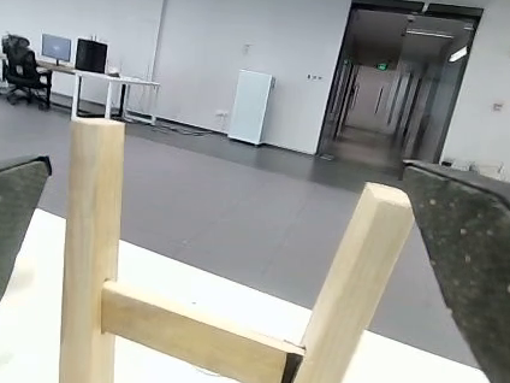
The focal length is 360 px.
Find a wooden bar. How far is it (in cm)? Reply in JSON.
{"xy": [188, 334], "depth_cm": 17.7}
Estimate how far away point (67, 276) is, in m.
0.18
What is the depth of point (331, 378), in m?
0.16
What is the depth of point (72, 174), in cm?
17.6
